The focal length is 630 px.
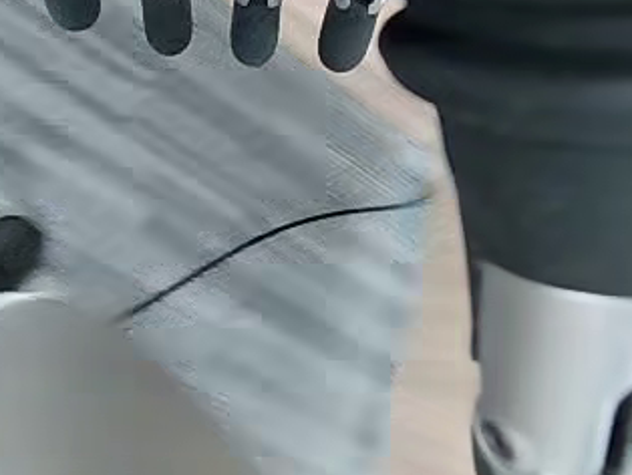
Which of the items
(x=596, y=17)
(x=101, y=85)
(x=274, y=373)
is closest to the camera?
(x=596, y=17)

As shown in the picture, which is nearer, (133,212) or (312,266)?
(133,212)

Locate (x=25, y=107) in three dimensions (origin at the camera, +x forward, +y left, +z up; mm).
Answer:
(560, 278, 124)

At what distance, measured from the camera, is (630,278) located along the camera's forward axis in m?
0.075

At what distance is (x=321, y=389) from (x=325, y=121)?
0.995 feet

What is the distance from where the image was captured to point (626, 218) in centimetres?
7.0

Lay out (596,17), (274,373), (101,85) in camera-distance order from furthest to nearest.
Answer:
(274,373) > (101,85) > (596,17)

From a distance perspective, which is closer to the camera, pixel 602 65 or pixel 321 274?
pixel 602 65

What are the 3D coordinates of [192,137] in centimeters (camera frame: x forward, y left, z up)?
(64.9, 13.1, 10.6)

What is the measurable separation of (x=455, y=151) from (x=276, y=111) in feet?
2.101

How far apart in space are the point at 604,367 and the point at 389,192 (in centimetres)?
70.0

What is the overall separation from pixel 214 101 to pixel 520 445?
611 mm

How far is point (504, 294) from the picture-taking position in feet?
0.283

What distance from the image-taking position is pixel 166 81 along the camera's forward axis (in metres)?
0.636

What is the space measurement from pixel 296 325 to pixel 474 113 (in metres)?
0.644

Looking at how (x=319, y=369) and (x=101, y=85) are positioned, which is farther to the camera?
(x=319, y=369)

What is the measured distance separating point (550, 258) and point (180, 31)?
13.2 cm

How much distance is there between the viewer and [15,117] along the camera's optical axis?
556 millimetres

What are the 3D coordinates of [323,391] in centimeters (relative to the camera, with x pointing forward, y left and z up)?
(71.8, -0.5, -17.0)

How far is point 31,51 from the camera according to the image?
56.5 cm

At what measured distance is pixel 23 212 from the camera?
1.828ft

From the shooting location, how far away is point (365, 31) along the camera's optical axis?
16.0cm

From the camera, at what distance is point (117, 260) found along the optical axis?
0.603 m
